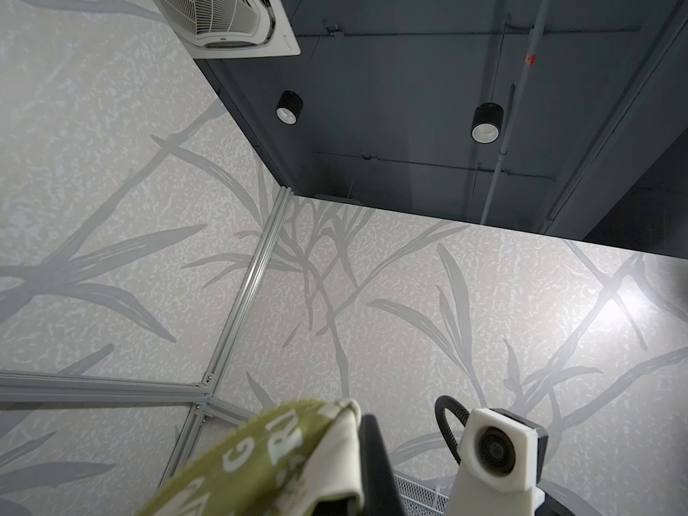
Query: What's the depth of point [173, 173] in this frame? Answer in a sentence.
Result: The range from the camera to point [173, 173] is 60.8 cm.
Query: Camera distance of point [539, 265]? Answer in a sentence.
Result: From where the picture was taken, point [539, 265] is about 71.0 cm away.
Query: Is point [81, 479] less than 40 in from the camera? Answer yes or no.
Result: Yes.
